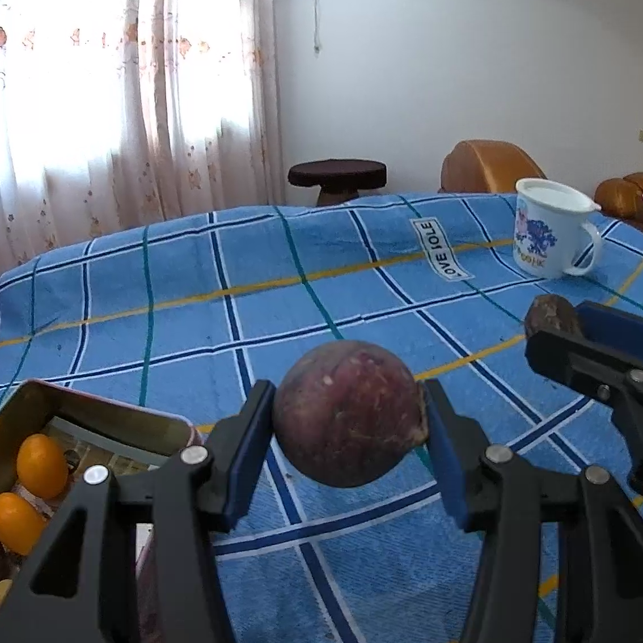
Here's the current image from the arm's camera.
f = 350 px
1. From the viewpoint of someone looking back toward the camera, is the purple round fruit at (x=349, y=412) right of the dark fruit at (x=550, y=309)?
yes
2. Told to pick the object farther right in the photo, which should the robot choose: the dark fruit at (x=550, y=309) or the purple round fruit at (x=349, y=412)?
the dark fruit
3. Would the blue checked cloth at (x=172, y=314) get closer to the centre if the camera's view shifted right?
no
